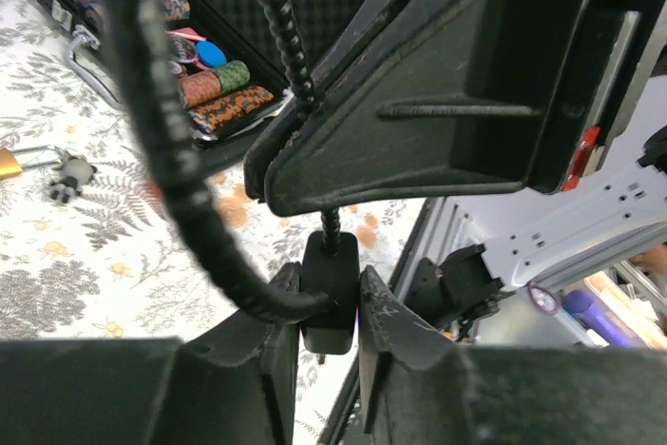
<question>How long is the panda keychain in reality? Reply in plain English.</question>
<answer>About 5.4 cm.</answer>
